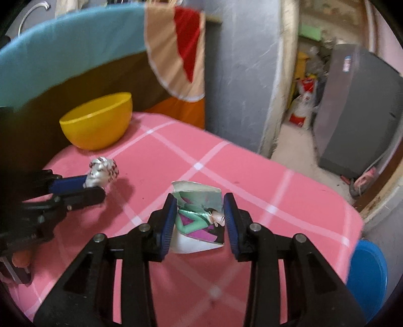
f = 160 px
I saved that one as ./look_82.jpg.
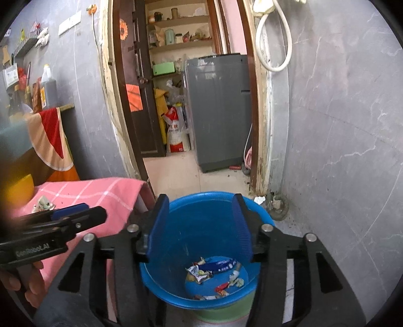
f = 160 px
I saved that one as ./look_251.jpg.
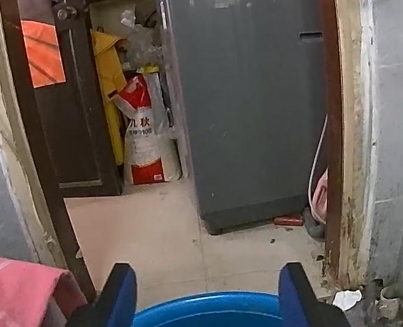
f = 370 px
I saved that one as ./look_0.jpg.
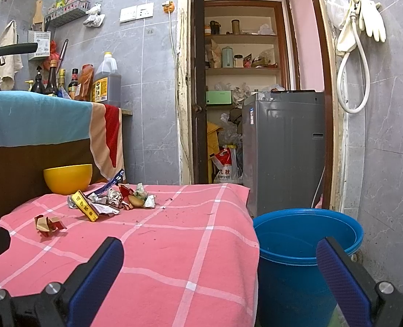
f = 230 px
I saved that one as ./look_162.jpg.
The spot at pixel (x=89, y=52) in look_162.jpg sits 91.9 cm from the camera.
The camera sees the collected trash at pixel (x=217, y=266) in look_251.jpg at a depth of 39.3 cm.
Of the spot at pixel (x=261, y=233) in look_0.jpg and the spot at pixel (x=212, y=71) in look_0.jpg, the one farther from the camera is the spot at pixel (x=261, y=233) in look_0.jpg.
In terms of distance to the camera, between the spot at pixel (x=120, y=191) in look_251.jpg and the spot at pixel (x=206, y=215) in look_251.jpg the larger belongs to the spot at pixel (x=206, y=215) in look_251.jpg.
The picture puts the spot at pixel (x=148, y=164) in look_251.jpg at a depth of 148.0 cm.
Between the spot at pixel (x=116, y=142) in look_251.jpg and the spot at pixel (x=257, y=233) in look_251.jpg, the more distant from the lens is the spot at pixel (x=116, y=142) in look_251.jpg.
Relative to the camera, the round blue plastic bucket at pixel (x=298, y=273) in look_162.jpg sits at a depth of 32.3 cm.
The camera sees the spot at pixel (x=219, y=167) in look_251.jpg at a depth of 119.7 cm.
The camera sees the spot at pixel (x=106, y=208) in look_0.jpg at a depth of 147.7 cm.
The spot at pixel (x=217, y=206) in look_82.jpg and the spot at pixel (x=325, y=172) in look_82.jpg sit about 107.6 cm from each other.
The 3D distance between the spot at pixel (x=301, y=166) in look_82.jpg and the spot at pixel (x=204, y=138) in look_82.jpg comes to 89.3 cm.
